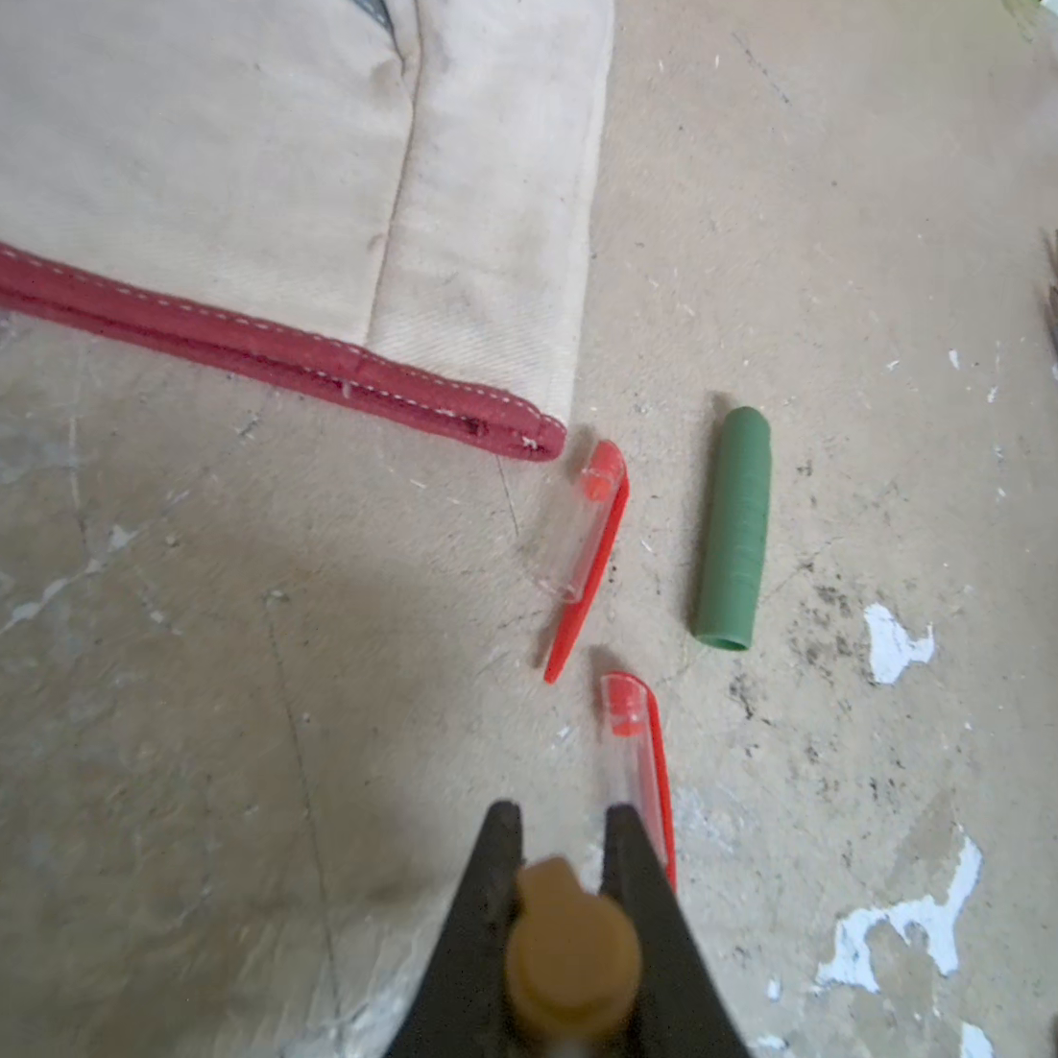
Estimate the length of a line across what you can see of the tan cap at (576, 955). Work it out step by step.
Actual span ≈ 1.4 cm
Edges: (505, 951), (642, 960)
Span in pixels = √((642 − 505)² + (960 − 951)²) = 137 px
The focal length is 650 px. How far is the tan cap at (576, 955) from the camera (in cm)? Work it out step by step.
Depth = focal length × actual span / span in pixels = 650 × 1.4 / 137 = 6.6 cm
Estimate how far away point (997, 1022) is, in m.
0.17
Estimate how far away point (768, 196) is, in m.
0.21
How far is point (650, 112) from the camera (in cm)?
19.3
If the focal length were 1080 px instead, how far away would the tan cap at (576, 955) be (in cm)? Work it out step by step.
Depth = focal length × actual span / span in pixels = 1080 × 1.4 / 137 = 11.0 cm
